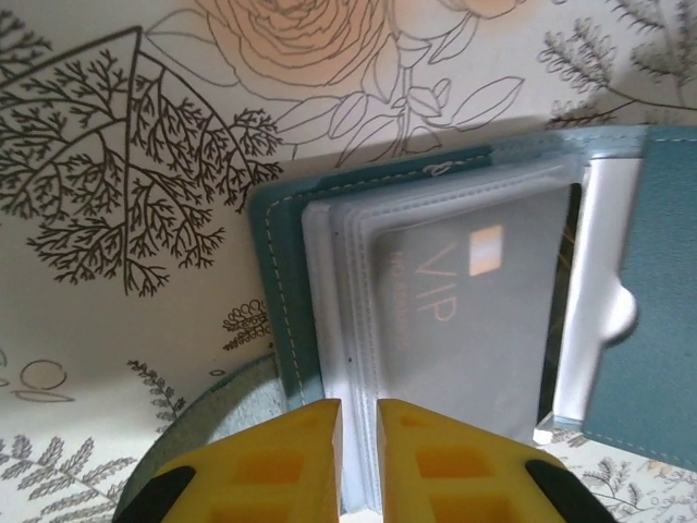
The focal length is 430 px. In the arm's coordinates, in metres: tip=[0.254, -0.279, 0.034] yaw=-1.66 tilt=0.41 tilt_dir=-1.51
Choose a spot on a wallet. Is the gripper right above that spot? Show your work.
Wallet: pixel (618, 373)
Spot straight below the gripper: (346, 395)
Error right in the picture ≈ 0.086 m
Error up in the picture ≈ -0.014 m, after correcting for the viewing angle (in raw pixels, the point is above the landing spot)
Picture right, in the arm's axes = (cos(yaw), sin(yaw)) = (cos(-1.66), sin(-1.66)) = (-0.089, -0.996)
Picture up, in the arm's axes = (-sin(yaw), cos(yaw)) = (0.996, -0.089)
Move = error right × picture right + error up × picture up = 0.086 × (-0.089, -0.996) + (-0.014) × (0.996, -0.089) = (-0.022, -0.084) m
New position = tip + move = (0.254, -0.279) + (-0.022, -0.084) = (0.232, -0.363) m
Distance to move = √((-0.022)² + (-0.084)²) = 0.087 m
Lined up (within 0.02 m)? 0.087 ≥ 0.02, so no
